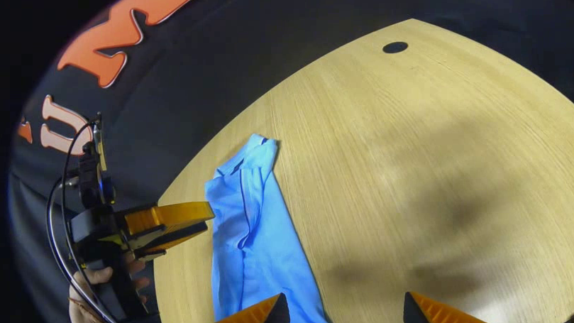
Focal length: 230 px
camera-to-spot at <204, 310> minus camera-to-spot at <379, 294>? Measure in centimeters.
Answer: 18.0 cm
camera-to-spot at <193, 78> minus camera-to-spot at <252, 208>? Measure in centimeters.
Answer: 11.7 cm
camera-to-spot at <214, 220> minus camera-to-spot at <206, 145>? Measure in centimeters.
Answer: -27.7 cm
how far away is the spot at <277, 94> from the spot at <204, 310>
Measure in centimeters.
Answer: 57.2 cm
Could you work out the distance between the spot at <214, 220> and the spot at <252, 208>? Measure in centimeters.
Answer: 11.7 cm
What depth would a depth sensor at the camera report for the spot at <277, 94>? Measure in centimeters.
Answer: 54.3 cm
